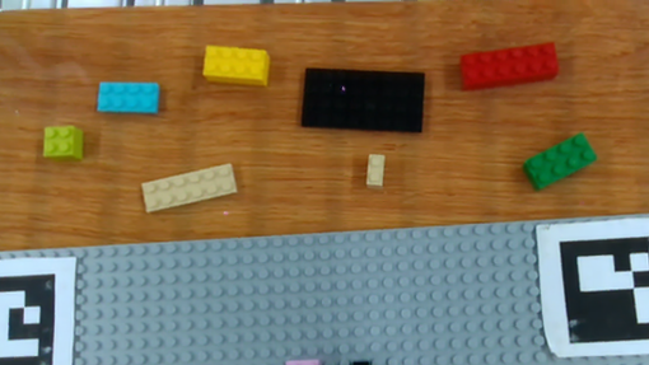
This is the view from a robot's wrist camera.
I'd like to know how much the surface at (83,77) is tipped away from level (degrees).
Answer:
0
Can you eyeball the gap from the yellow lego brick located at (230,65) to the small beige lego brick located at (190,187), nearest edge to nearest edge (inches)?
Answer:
2
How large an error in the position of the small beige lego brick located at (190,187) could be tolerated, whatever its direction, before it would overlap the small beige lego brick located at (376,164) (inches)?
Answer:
3
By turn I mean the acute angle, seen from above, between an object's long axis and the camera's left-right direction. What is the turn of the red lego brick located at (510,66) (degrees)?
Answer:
7
